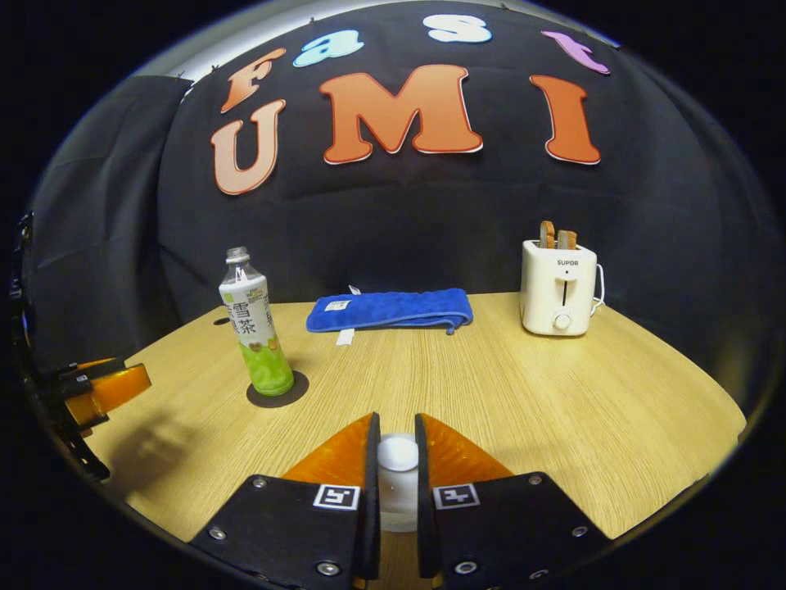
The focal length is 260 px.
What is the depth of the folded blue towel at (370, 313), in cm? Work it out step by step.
True span ≈ 37.5 cm
Opposite edges: (306, 320), (470, 304)
Span in the image = √((470 - 306)² + (320 - 304)²) = 165 px
Distance from the camera = focal length × true span / span in the image = 260 × 37.5 / 165 = 59.1 cm
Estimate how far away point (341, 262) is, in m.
0.685
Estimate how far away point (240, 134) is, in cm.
55.1
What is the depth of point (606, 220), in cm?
51.3
